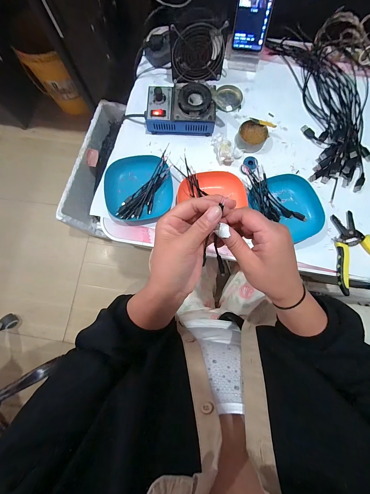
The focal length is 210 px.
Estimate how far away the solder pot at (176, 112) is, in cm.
46.2
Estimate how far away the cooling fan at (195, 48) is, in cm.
46.2
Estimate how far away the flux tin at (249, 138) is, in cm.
46.8
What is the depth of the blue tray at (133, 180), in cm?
44.2
